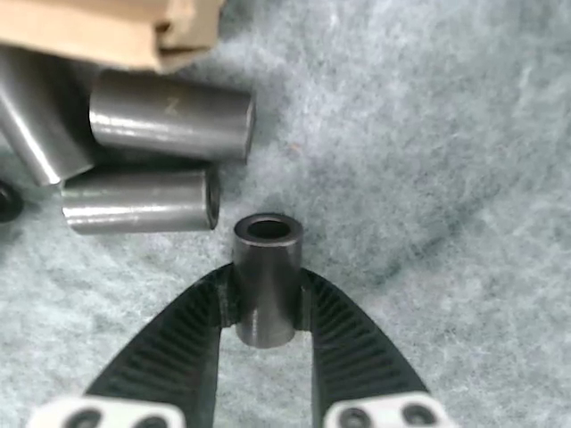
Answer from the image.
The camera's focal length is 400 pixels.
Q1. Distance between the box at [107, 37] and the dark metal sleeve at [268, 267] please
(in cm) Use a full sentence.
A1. The real-world distance between the box at [107, 37] and the dark metal sleeve at [268, 267] is approximately 6.2 cm.

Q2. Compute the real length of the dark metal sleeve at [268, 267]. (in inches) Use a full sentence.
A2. At its longest, the dark metal sleeve at [268, 267] measures roughly 1.5 in.

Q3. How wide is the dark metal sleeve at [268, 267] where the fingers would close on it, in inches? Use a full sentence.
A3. The dark metal sleeve at [268, 267] has a width of 0.7 in.

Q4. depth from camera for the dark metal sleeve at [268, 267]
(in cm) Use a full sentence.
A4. The dark metal sleeve at [268, 267] appears at a camera distance of 10.1 cm.

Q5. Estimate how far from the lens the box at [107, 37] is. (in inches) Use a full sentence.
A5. In this image, the depth of the box at [107, 37] is roughly 2.2 in.

